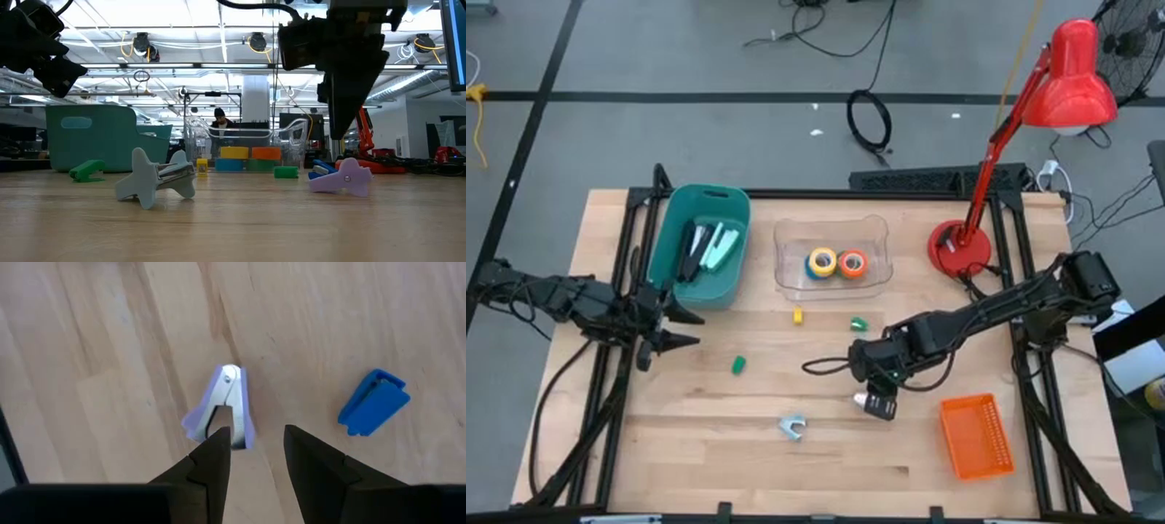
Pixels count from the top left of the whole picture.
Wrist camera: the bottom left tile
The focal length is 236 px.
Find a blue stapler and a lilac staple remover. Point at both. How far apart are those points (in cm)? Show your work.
Blue stapler: pixel (374, 402), depth ≈ 12.2 cm
Lilac staple remover: pixel (237, 396), depth ≈ 15.0 cm
Difference across the image ≈ 7.1 cm
Depth difference = 15.0 - 12.2 = 2.8 cm
Total distance = √(difference across the image² + depth difference²) = √(7.1² + 2.8²) = 7.6 cm
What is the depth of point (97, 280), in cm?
17.7
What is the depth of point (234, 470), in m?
0.17
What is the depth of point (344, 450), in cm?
15.2
